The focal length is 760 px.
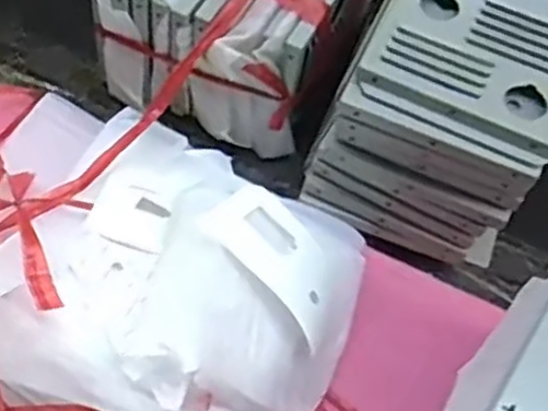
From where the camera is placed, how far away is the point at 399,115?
0.59 meters

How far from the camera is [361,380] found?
669 mm

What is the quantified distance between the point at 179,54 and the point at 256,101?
86mm

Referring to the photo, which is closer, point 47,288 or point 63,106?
point 47,288

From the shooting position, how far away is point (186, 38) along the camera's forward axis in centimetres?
67.5

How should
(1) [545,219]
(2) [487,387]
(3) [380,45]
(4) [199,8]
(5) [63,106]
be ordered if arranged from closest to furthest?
(2) [487,387] < (3) [380,45] < (4) [199,8] < (5) [63,106] < (1) [545,219]

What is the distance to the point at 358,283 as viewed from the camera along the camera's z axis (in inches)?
27.31

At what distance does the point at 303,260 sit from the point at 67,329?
20.1cm

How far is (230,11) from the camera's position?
0.66 m

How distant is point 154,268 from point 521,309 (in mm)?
278

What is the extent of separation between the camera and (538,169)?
582 millimetres

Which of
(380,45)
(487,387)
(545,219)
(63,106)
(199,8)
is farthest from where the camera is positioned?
(545,219)

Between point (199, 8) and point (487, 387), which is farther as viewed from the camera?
point (199, 8)

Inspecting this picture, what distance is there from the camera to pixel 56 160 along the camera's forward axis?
2.385ft

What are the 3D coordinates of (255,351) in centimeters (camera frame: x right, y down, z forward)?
(-1.6, 11.2, 60.5)

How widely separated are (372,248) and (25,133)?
13.90 inches

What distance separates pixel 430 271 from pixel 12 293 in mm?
375

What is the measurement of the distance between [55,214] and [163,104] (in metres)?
0.14

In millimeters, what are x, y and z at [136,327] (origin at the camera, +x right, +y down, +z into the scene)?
(-110, 97, 607)

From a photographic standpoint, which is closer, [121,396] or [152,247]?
[121,396]

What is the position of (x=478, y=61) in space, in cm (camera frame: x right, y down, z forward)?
(15.2, -11.0, 60.1)

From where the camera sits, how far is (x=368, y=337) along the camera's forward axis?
2.255 ft

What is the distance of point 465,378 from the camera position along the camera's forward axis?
56.5cm
